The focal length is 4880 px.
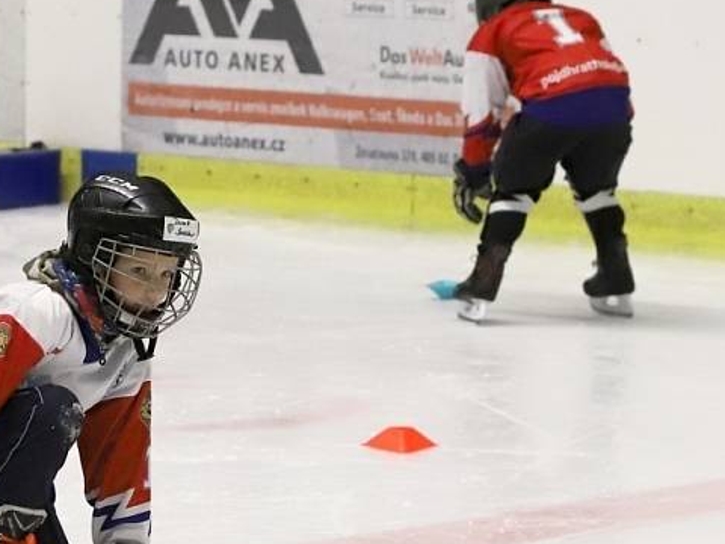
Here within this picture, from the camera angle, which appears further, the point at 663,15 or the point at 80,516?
the point at 663,15

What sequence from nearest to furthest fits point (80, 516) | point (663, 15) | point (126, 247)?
point (126, 247)
point (80, 516)
point (663, 15)

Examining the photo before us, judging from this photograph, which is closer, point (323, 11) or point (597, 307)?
point (597, 307)

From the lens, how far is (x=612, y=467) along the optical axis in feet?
36.0

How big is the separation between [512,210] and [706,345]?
1.09m

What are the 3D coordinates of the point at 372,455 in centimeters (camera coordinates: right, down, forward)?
(2, 42, 1115)

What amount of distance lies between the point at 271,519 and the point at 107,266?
6.93 ft

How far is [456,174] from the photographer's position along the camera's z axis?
15678mm

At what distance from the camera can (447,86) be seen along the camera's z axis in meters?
19.1

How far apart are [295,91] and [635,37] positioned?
2.05 m

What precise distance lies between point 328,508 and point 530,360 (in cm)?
388

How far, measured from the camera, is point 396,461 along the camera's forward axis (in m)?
11.0

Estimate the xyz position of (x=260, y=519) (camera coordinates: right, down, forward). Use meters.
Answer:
(-0.20, 0.50, 9.80)

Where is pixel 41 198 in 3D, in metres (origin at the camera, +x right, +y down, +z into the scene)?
(-1.36, -0.31, 20.63)

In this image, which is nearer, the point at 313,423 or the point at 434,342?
the point at 313,423

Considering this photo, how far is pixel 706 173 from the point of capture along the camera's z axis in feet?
59.3

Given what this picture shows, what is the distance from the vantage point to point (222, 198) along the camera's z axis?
20.3 meters

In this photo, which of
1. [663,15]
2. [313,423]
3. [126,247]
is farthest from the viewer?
[663,15]

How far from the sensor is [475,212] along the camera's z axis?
15.7m

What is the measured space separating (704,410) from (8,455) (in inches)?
190

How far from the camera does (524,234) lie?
61.5 feet

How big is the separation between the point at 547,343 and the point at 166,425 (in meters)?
2.87

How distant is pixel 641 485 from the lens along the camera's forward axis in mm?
10603
